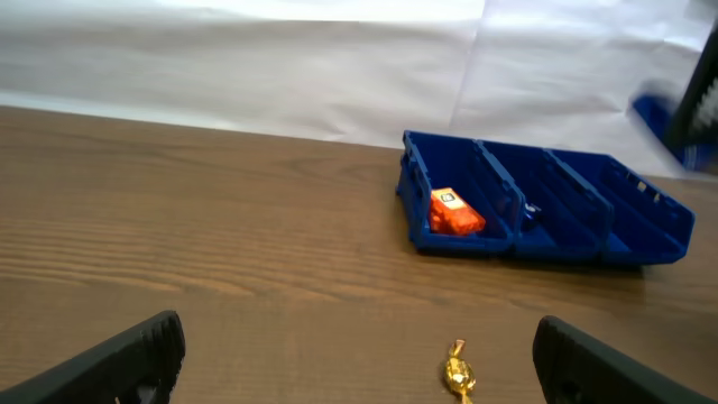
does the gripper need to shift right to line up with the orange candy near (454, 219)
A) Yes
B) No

A) Yes

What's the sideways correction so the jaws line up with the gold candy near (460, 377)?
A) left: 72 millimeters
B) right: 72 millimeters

B) right: 72 millimeters

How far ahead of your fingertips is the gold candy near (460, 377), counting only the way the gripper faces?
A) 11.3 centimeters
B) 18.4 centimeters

A) 11.3 centimeters

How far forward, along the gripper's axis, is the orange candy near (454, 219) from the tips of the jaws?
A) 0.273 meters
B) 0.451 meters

A) 0.273 meters

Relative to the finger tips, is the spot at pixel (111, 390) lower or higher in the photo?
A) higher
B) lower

B) lower

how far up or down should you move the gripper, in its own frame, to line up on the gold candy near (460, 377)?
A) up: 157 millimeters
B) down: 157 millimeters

B) down: 157 millimeters

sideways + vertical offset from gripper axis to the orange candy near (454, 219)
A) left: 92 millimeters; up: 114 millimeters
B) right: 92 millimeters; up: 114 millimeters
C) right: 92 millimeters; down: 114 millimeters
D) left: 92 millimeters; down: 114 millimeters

C) right: 92 millimeters; down: 114 millimeters

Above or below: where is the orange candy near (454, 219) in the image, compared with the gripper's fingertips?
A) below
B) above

B) above

